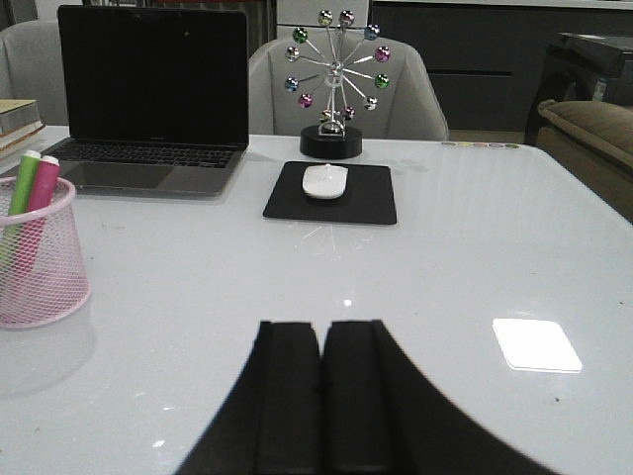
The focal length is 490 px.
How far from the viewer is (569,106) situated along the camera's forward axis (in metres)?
1.521

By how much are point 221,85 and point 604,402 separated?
26.14 inches

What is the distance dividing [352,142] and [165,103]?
0.311 meters

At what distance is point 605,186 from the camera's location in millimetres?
1251

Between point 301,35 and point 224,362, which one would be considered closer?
point 224,362

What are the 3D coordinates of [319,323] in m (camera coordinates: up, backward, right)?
(-0.082, -0.409, 0.005)

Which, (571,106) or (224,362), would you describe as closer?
(224,362)

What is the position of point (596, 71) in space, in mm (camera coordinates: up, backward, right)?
(530, -1688, 974)

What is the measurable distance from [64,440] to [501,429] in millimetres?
275

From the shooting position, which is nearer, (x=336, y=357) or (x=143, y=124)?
(x=336, y=357)

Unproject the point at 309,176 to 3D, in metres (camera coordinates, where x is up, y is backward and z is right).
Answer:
(0.066, -0.652, -0.006)

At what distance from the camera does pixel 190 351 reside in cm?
37.5

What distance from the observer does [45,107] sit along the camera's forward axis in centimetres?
116.3

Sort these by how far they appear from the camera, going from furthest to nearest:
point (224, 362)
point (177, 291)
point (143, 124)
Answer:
point (143, 124) → point (177, 291) → point (224, 362)

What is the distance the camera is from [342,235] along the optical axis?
1.815 ft

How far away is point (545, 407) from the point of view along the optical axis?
0.335m

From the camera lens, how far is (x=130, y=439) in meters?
0.304

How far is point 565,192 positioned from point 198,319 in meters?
0.539

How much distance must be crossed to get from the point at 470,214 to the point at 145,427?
17.68 inches

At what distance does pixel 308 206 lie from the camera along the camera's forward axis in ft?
2.015

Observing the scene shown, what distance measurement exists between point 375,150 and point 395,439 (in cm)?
77.5

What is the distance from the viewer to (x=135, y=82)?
79.0 centimetres

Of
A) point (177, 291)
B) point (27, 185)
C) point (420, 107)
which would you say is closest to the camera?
point (27, 185)
